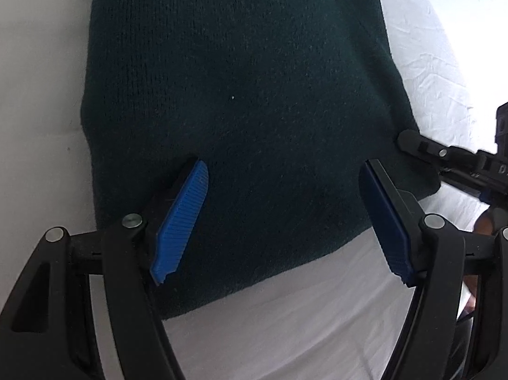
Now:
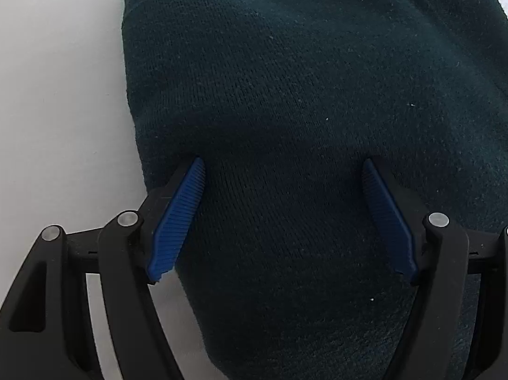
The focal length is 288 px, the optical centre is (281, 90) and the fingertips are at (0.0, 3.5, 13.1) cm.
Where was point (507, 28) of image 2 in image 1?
[376, 3]
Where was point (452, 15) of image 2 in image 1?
out of view
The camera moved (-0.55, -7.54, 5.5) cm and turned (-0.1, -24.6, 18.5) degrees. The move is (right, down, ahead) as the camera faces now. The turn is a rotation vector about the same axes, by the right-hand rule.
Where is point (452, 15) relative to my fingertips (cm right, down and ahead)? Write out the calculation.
Same point in image 1: out of view, so can't triangulate
Depth: about 16.0 cm
Right of the camera: about 11.2 cm
Down from the camera: about -4.9 cm
From the fingertips = (right, down, depth) - fingertips = (11.2, -4.9, 16.0) - (0.0, 3.5, 13.1) = (11.2, -8.4, 2.9) cm
Is that point where the fingertips would close? no
